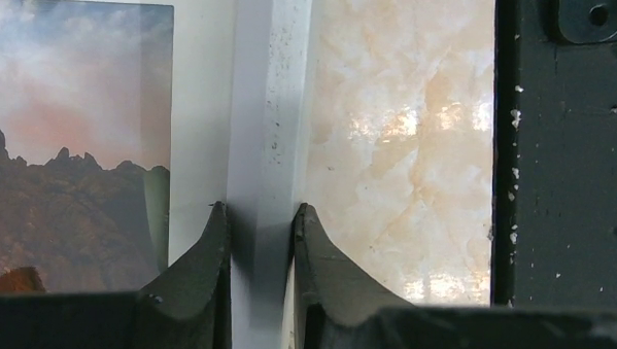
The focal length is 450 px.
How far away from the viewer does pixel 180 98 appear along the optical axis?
18.3cm

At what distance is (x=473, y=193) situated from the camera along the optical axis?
20.1 cm

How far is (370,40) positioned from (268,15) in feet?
0.264

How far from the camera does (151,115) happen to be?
0.606 feet

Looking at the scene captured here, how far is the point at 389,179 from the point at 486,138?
0.044 meters

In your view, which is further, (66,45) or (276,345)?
(66,45)

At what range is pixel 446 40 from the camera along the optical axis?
0.184 m

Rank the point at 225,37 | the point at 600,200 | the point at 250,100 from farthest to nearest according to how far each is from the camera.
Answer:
the point at 600,200
the point at 225,37
the point at 250,100

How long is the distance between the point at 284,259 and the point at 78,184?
11.5cm

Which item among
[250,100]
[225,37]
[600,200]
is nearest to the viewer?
[250,100]

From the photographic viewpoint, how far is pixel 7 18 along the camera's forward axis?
172mm

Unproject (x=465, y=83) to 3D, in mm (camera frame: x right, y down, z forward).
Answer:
(64, -38, 189)

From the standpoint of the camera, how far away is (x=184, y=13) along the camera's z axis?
17.4 centimetres

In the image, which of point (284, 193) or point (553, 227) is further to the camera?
point (553, 227)

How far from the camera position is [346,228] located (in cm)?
20.5

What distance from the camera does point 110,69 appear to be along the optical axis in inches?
7.05

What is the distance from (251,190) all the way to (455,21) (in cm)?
11.5

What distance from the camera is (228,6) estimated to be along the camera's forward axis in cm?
17.3

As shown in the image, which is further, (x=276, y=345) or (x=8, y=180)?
(x=8, y=180)

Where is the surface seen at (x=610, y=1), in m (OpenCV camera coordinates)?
(0.111, -0.064, 0.171)

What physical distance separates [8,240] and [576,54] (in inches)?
10.21

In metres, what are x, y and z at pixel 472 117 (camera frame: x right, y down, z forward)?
(0.068, -0.024, 0.192)

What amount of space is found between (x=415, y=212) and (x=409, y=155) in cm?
2.6
